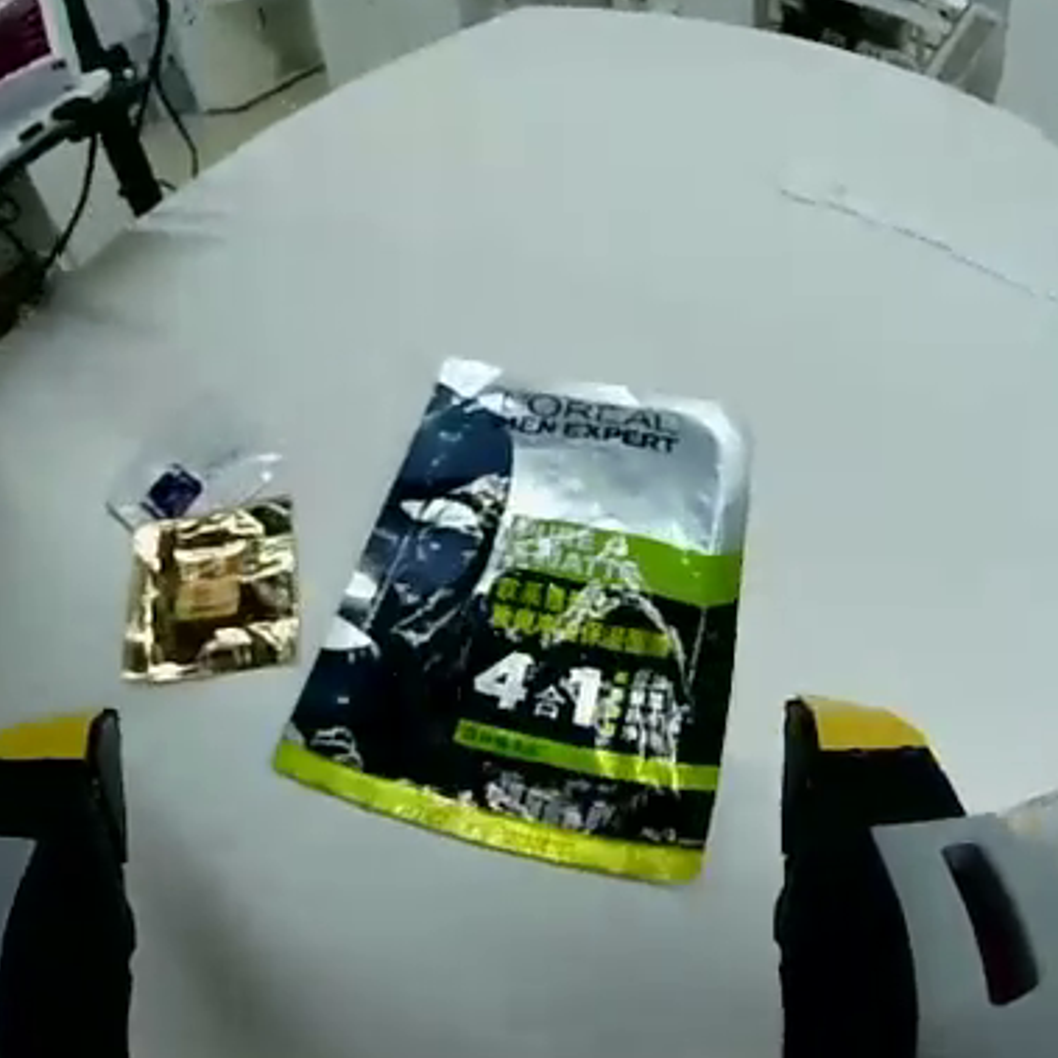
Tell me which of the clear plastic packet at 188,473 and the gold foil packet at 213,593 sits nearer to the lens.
gold foil packet
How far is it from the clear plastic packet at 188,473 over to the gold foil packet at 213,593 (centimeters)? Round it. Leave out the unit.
6
